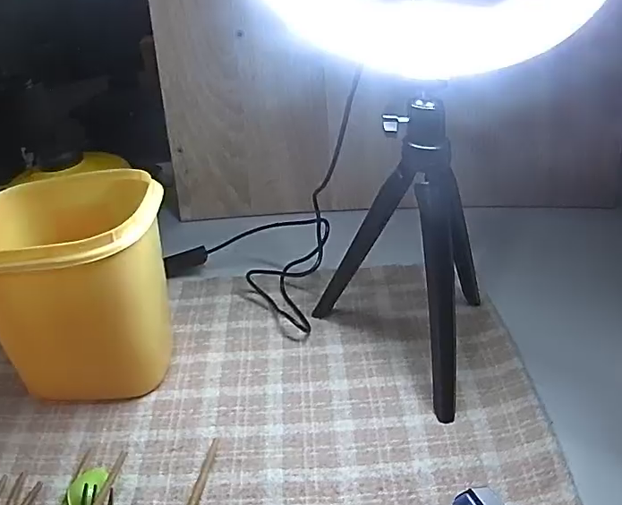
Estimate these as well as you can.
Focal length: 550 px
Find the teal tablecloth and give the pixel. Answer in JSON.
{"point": null}
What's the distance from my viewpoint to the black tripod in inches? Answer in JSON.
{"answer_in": 13.6}
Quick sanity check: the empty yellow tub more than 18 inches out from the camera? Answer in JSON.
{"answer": false}
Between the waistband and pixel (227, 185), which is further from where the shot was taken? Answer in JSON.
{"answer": null}
